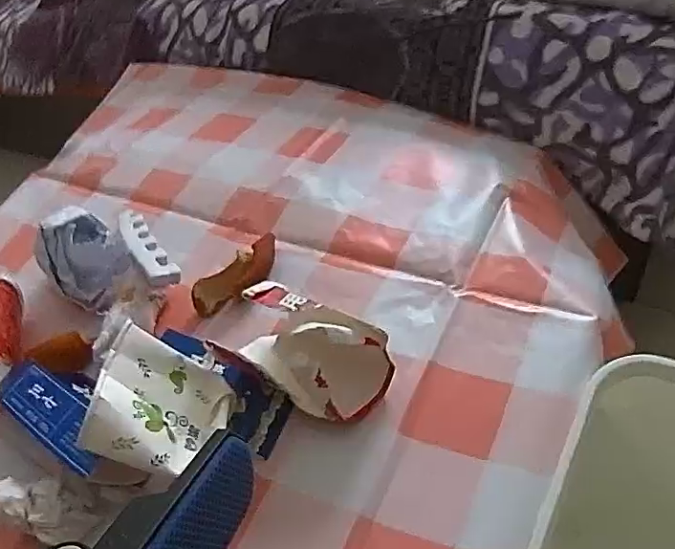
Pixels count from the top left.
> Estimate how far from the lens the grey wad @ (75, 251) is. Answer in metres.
Close to 0.416m.
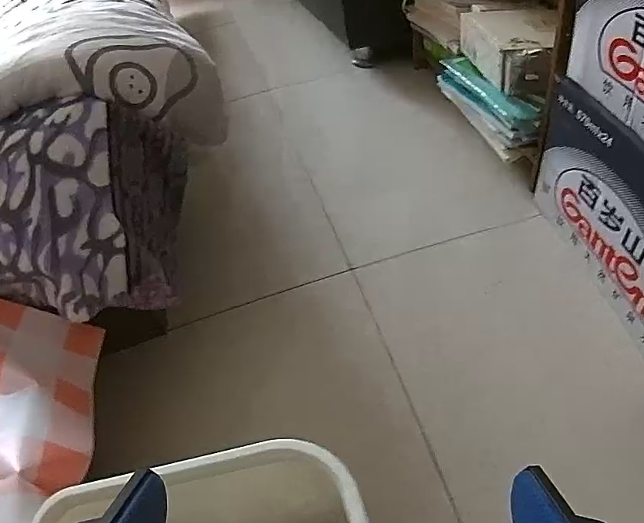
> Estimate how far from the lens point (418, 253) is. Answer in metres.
Close to 0.678m.
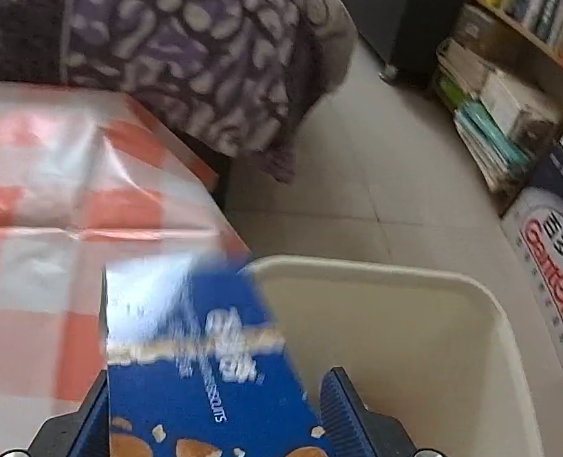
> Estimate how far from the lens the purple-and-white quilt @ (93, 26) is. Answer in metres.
Close to 0.403m.
